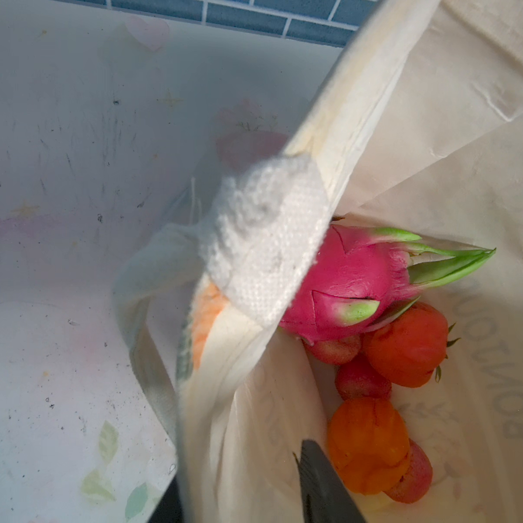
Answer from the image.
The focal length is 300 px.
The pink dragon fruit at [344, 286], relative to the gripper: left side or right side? right
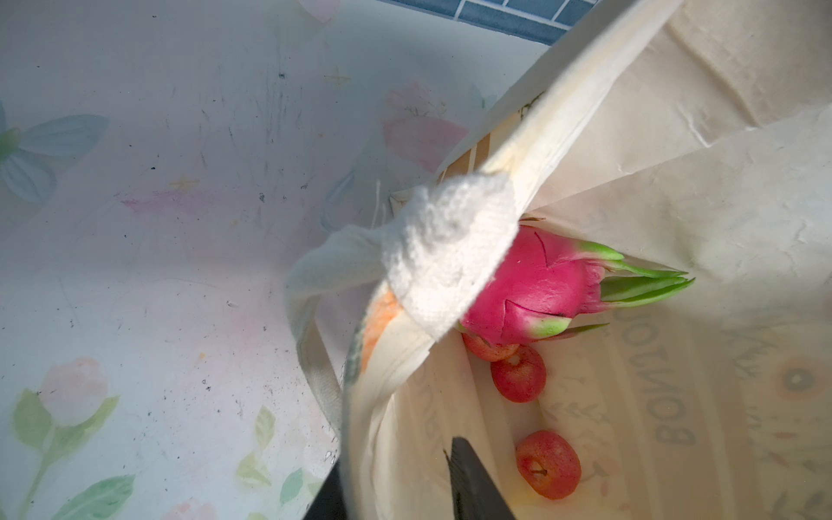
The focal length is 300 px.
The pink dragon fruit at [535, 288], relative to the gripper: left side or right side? right
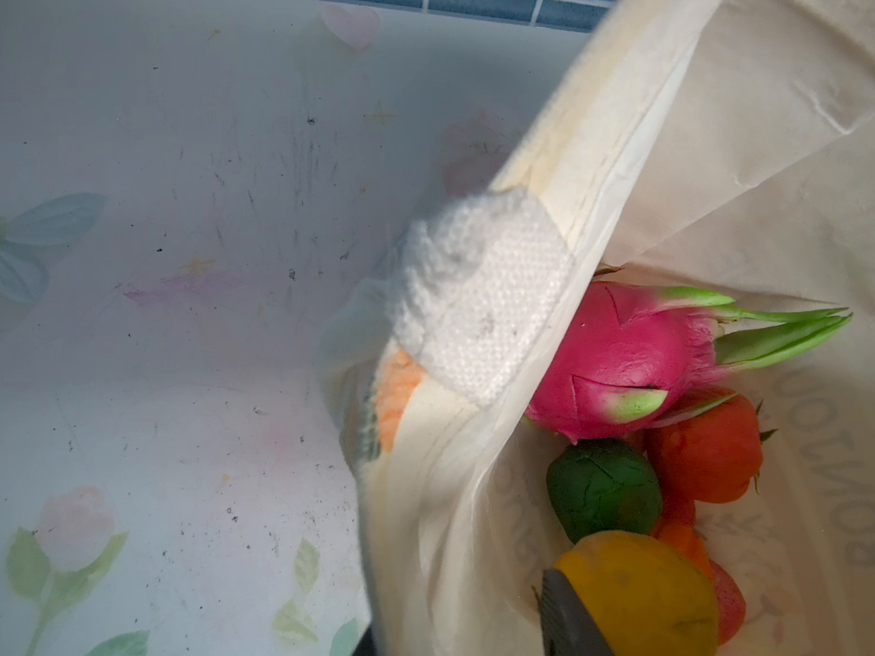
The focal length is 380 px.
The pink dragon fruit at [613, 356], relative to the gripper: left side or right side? right
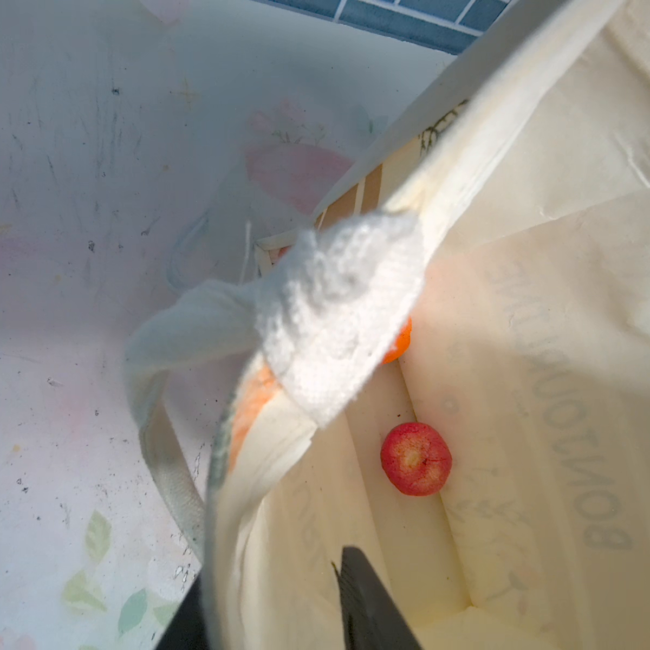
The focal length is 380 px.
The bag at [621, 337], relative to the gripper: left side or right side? right
